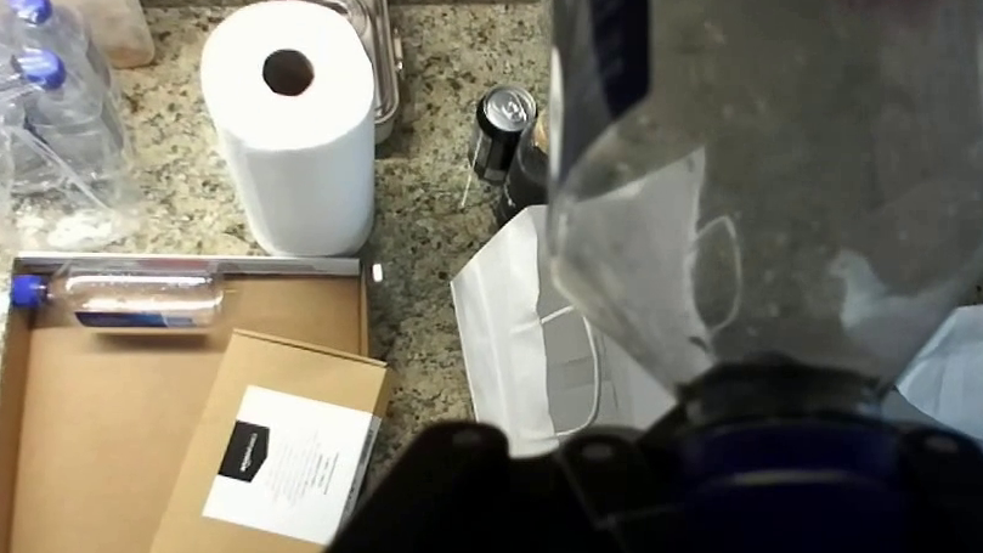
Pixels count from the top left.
Of two statements, 'the bottle seen at 120,300 is left of the centre' and 'the bottle seen at 120,300 is right of the centre', which is true, the second or the first?
The first
If you cut the photo in half but wanted to keep the bottle seen at 120,300, which half would you keep, left or right?
Left
Going by the picture, should the cardboard tray seen at 105,395 be shifted right or left to make it less off-centre?
Right
